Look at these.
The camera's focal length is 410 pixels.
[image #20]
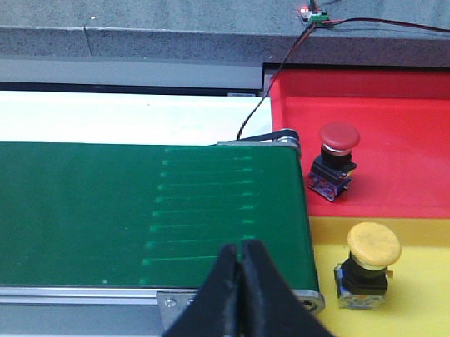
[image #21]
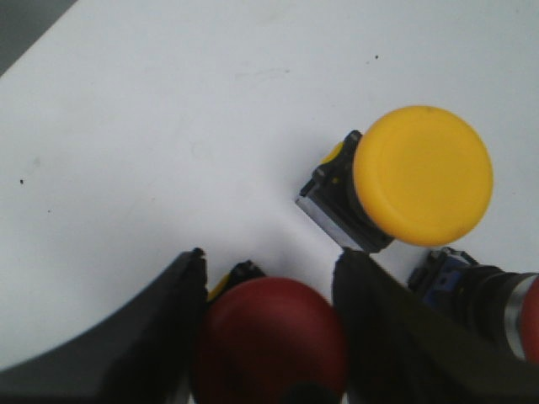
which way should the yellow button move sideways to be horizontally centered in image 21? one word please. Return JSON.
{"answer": "left"}
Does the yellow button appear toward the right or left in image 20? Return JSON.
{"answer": "right"}
